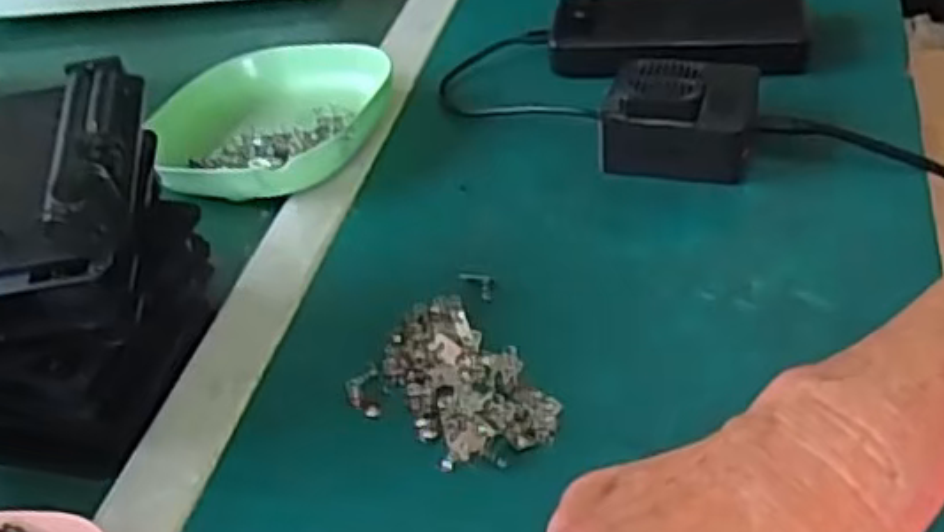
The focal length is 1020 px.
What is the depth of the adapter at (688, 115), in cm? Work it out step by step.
Edges: (599, 122), (757, 122)
Real size ≈ 8.6 cm
Apparent size = 757 − 599 = 158 px
Depth = focal length × real size ÷ apparent size = 1020 × 8.6 ÷ 158 = 55.5 cm
